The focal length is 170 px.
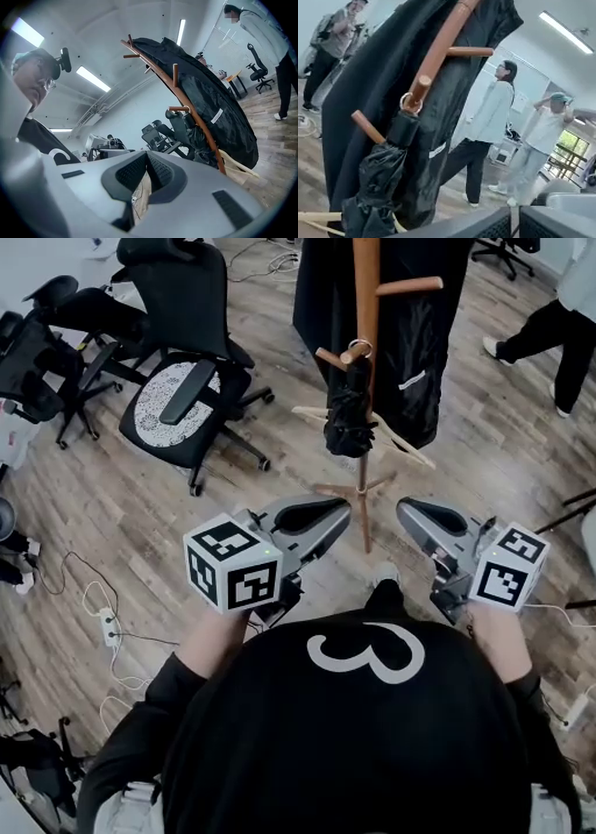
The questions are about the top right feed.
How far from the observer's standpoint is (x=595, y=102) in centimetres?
311.0

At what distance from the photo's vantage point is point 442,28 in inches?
12.07

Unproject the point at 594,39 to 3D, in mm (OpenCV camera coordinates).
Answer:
(3192, -1968, 2649)

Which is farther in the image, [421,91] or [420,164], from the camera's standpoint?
[420,164]

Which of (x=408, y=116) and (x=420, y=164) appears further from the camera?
(x=420, y=164)

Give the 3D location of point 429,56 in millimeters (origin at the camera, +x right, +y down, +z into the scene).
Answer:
(-35, -114, 313)

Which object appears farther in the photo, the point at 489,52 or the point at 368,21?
the point at 368,21

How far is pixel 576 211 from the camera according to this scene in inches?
4.61

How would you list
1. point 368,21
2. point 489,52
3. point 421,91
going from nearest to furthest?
point 421,91, point 489,52, point 368,21

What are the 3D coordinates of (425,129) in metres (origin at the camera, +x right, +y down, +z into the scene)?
(-0.044, 0.021, 0.352)

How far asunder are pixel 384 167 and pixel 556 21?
3.416 metres

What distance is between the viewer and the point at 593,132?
380.5 centimetres

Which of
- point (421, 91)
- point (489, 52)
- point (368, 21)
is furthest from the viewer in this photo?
point (368, 21)

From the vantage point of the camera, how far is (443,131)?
0.390 metres

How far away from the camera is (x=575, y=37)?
7.701 feet

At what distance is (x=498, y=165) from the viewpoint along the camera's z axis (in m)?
3.495

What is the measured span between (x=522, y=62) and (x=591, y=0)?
83.89 inches

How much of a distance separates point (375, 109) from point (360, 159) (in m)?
0.121

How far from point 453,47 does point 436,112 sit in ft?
0.440

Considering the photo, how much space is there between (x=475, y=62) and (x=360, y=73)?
0.258 meters

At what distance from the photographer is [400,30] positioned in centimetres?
34.8

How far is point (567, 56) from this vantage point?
3498 millimetres

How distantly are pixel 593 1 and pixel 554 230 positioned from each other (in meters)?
3.987
